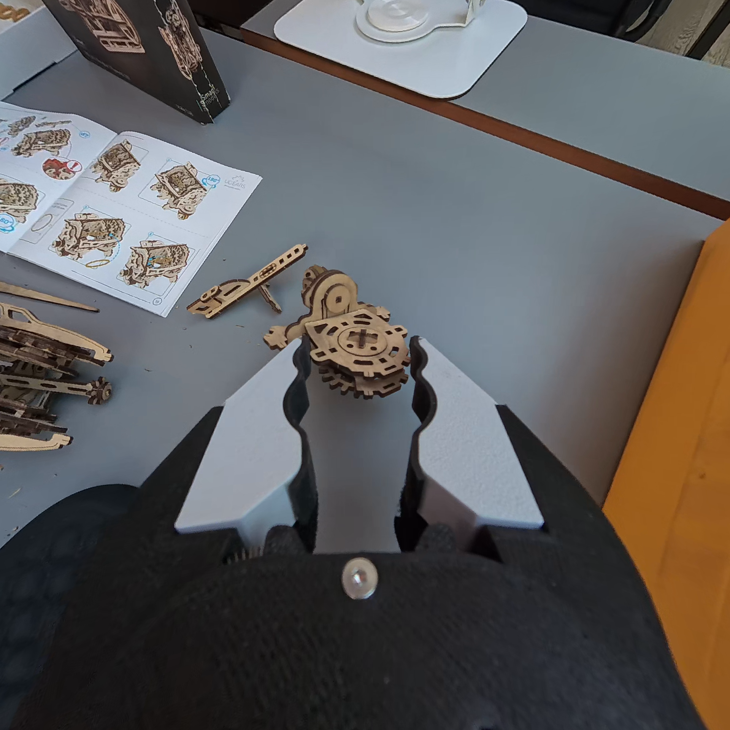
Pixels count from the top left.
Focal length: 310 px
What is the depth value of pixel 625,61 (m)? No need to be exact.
That's 0.28m.

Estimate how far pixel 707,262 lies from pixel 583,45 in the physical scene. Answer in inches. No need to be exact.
Straight line: 10in.

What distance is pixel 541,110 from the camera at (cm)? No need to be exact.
It's roughly 27cm from the lens.

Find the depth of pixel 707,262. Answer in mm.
Estimated at 194mm.

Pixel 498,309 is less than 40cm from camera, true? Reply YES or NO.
YES

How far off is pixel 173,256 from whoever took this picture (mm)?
Roughly 231mm from the viewpoint.

